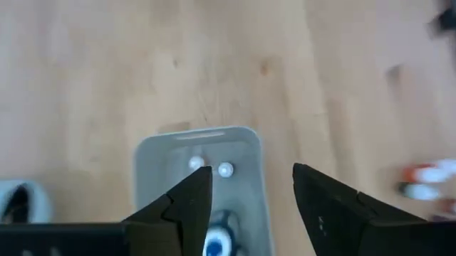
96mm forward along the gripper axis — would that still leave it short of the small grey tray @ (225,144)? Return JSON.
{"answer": true}
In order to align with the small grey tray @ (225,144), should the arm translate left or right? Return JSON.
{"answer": "left"}
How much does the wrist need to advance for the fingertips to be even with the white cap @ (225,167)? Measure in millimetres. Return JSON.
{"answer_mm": 171}
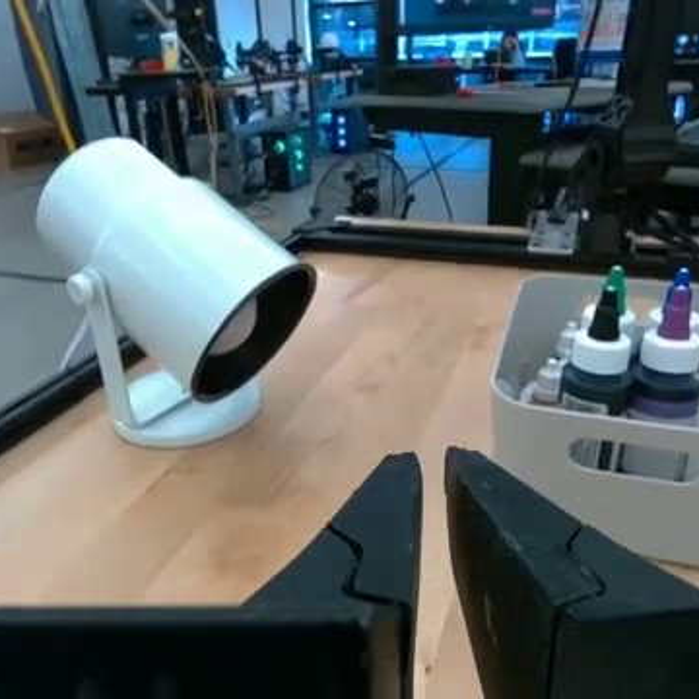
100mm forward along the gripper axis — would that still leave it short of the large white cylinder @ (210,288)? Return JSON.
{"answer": true}
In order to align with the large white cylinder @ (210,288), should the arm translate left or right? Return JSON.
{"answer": "left"}
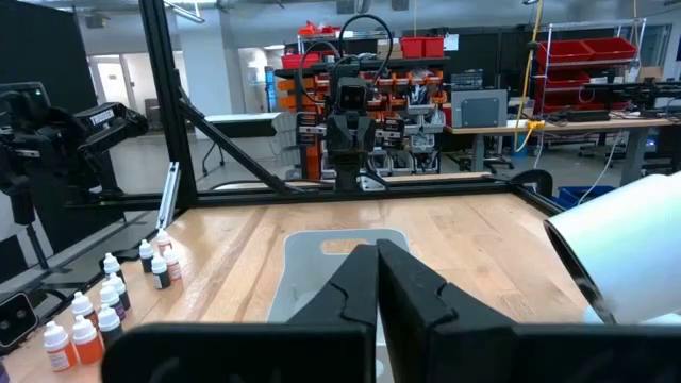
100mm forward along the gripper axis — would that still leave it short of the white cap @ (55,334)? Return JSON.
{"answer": true}
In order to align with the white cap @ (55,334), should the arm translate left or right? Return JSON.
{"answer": "left"}
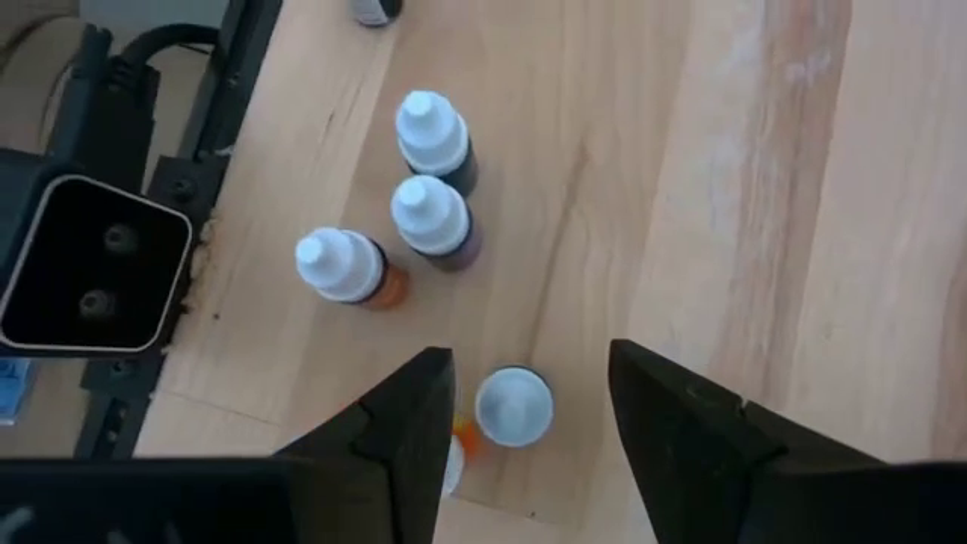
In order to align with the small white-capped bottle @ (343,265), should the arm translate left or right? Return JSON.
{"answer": "left"}
